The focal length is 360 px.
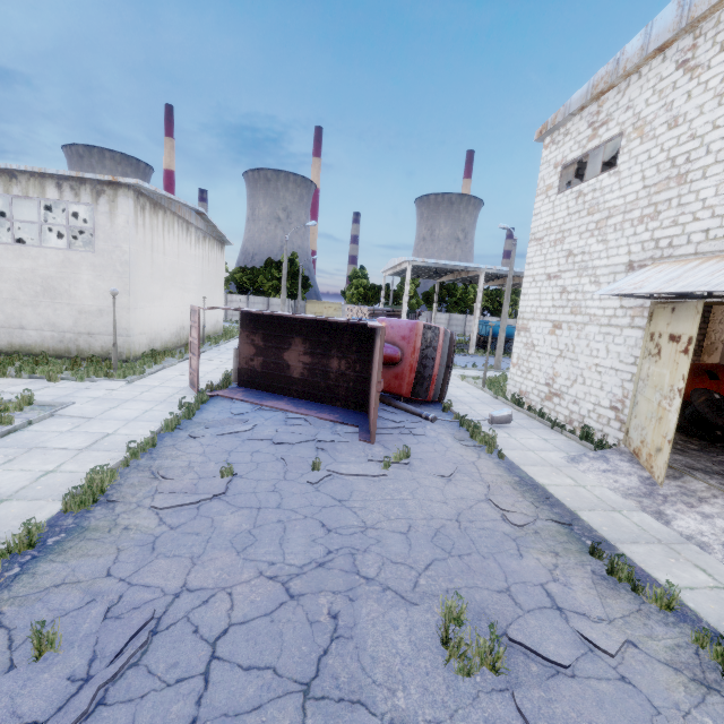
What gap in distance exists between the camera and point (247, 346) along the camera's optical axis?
13.7 metres

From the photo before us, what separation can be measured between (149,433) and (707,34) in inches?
643

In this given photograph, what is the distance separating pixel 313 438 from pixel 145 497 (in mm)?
4145

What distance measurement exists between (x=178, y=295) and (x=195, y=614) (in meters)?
21.5

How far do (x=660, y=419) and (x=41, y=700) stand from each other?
10.7m

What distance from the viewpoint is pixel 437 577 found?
16.3 feet

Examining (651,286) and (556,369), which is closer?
(651,286)

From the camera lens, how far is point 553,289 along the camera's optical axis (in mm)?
13641

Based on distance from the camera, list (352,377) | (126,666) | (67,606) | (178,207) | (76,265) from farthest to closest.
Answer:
1. (178,207)
2. (76,265)
3. (352,377)
4. (67,606)
5. (126,666)

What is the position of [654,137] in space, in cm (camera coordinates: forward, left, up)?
(981, -793, 609)

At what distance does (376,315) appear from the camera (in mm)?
35125

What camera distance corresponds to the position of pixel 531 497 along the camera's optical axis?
7477 millimetres

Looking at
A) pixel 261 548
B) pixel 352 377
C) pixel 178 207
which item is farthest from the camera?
pixel 178 207

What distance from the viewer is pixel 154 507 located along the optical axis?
595 centimetres

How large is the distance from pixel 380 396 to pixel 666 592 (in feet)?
32.3

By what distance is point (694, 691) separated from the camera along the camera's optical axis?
3.70 metres

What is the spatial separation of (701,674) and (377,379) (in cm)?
687

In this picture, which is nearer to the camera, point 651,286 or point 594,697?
point 594,697

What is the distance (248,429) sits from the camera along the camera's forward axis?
9.30 meters

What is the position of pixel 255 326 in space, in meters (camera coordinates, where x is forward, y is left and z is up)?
(13.44, 3.97, 1.32)

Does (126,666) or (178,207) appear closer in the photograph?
(126,666)

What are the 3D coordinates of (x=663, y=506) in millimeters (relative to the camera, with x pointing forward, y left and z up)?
(7379, -6145, -2940)

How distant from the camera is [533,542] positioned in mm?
5961
